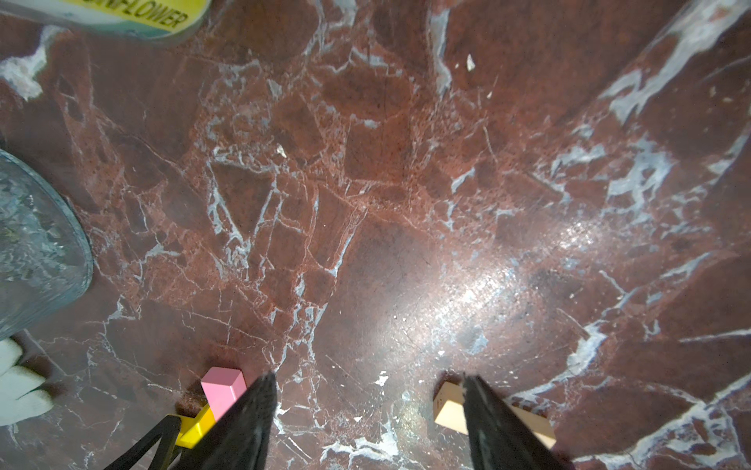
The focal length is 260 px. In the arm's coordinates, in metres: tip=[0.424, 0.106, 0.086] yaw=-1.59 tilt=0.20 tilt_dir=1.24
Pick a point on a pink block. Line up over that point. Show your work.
Pink block: at (223, 382)
Spot straight below the gripper: (395, 268)
Offset right in the picture ≈ -0.138 m
Offset up in the picture ≈ -0.111 m
Picture right, in the arm's axes = (cos(yaw), sin(yaw)) = (cos(-1.59), sin(-1.59)) = (-0.019, -1.000)
Picture up, in the arm's axes = (-sin(yaw), cos(yaw)) = (1.000, -0.019)
Move = offset right · picture right + offset up · picture up = -0.138 · (-0.019, -1.000) + (-0.111) · (1.000, -0.019) = (-0.108, 0.140) m
Target = tip + move = (0.424, 0.106) + (-0.108, 0.140) = (0.316, 0.246) m
Distance to move = √((-0.108)² + 0.140²) = 0.177 m
Lined up before moving (within 0.02 m)? 0.177 ≥ 0.02, so no
